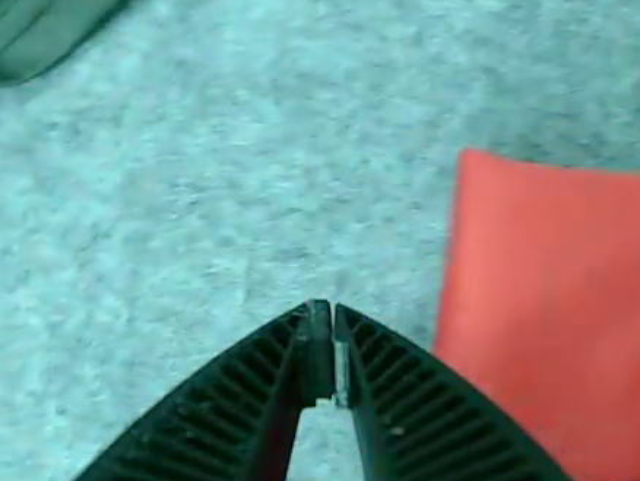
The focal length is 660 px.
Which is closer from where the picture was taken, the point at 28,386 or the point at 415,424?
the point at 415,424

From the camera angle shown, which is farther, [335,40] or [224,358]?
[335,40]

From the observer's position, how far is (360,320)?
126 millimetres

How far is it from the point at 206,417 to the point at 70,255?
0.403ft

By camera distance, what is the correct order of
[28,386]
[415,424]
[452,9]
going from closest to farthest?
[415,424] < [452,9] < [28,386]

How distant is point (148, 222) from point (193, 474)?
0.122 m

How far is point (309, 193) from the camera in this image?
0.639ft

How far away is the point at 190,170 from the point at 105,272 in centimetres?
4.2

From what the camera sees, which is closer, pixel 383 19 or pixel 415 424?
pixel 415 424

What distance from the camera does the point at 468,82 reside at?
0.182 meters

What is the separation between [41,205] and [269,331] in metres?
0.107

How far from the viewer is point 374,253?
201 mm

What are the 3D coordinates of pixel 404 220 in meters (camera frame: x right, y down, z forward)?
(0.025, -0.006, 0.197)

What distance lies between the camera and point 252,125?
0.616 ft

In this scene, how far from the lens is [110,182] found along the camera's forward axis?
0.640 ft

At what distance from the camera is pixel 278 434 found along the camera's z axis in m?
0.107

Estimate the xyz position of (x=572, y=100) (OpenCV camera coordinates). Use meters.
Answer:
(0.071, -0.039, 0.183)

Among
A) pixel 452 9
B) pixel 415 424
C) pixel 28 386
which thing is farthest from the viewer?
pixel 28 386

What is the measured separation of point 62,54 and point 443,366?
0.134 meters

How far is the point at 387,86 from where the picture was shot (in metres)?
0.183

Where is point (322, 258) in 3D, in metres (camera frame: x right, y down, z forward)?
(0.001, 0.005, 0.202)

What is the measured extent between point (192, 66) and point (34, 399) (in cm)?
12.1

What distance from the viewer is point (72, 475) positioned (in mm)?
234
